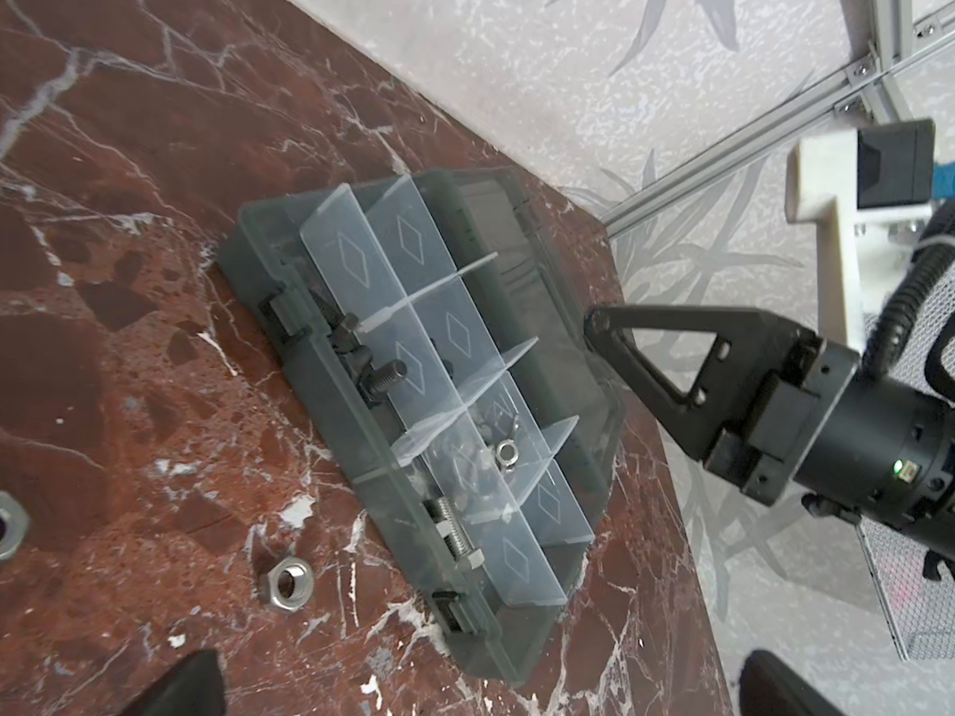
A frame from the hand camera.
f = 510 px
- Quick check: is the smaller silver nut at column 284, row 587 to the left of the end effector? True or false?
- true
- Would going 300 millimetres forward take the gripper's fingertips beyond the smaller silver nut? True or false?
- true
